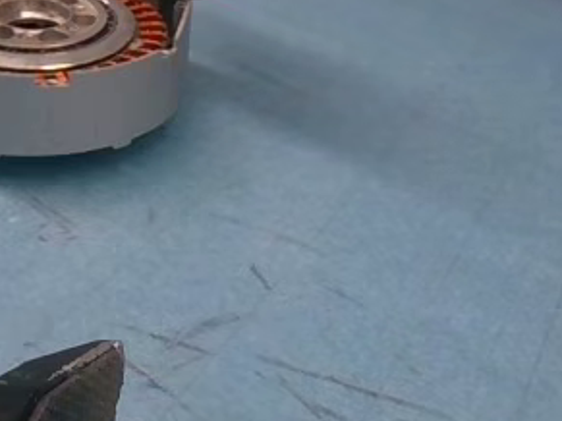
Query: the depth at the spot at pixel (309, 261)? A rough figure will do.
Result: 21 centimeters
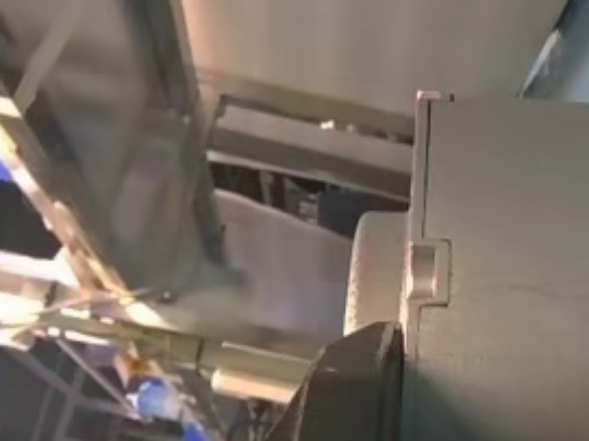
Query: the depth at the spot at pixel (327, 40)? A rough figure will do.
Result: 95 centimeters
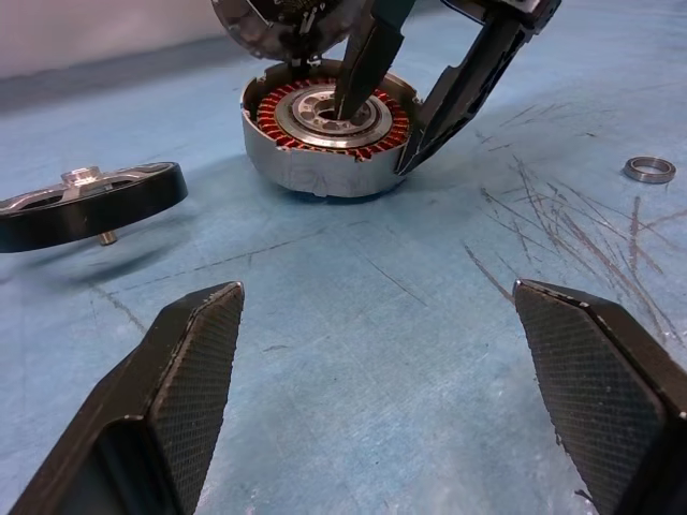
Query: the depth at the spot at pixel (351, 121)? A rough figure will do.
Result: 21 centimeters
